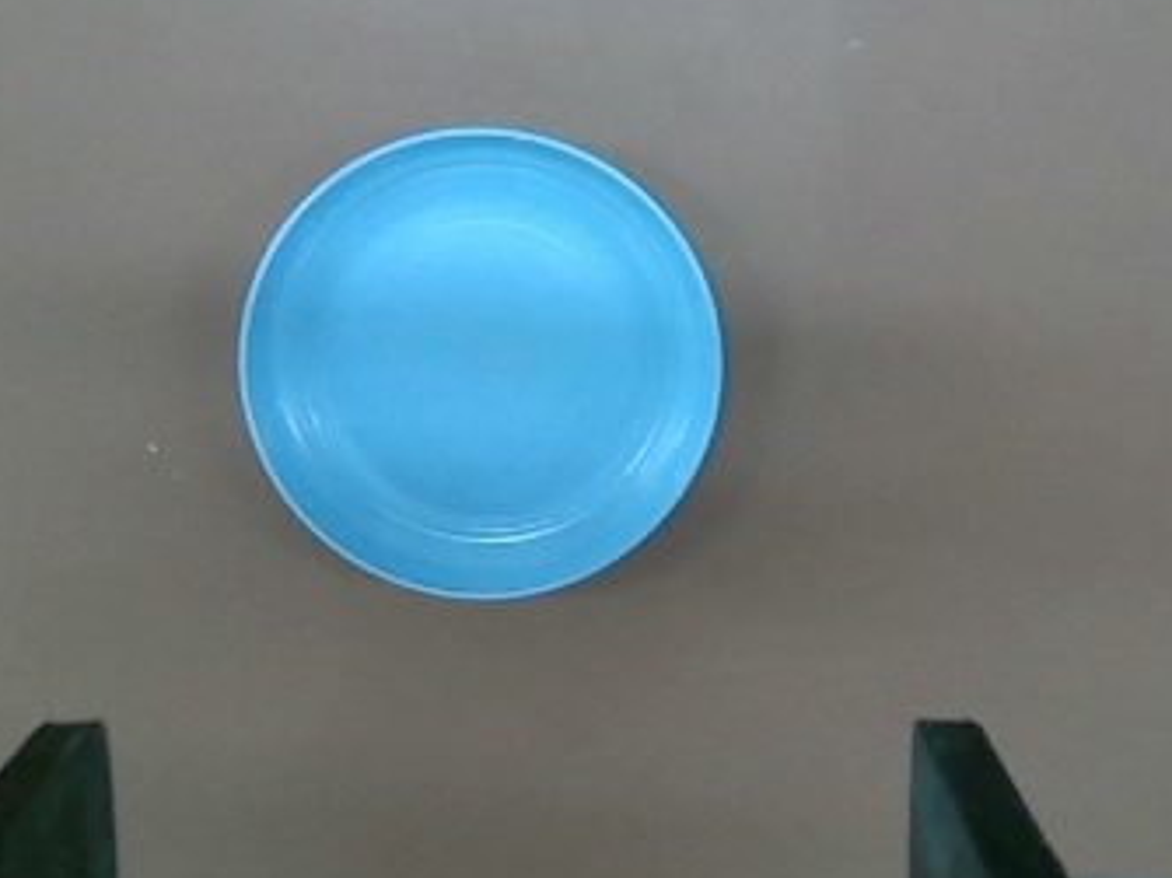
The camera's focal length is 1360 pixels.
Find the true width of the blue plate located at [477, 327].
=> ~19.7 centimeters
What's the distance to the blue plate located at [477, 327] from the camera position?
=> ~57.3 centimeters
